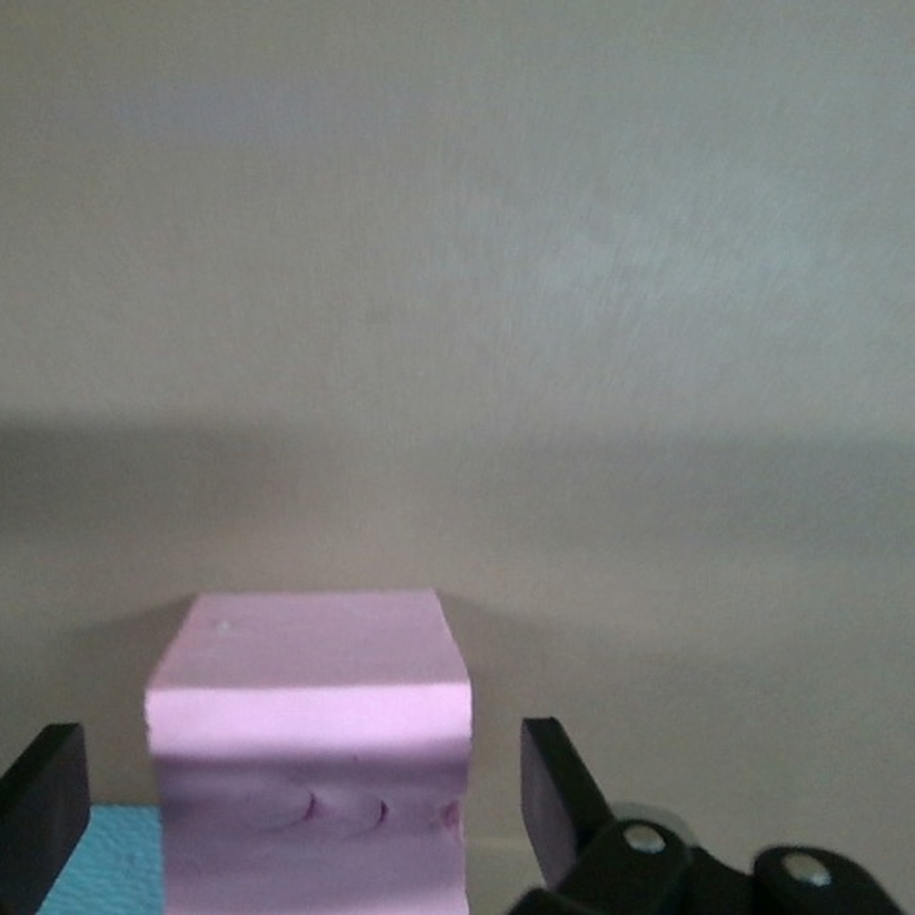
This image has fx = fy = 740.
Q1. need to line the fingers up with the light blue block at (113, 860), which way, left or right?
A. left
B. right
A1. A. left

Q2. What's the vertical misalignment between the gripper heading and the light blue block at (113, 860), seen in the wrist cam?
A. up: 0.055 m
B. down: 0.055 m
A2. B. down: 0.055 m

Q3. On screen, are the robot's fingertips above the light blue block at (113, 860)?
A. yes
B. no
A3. A. yes

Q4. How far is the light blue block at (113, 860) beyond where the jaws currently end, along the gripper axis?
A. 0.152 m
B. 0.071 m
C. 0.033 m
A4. C. 0.033 m

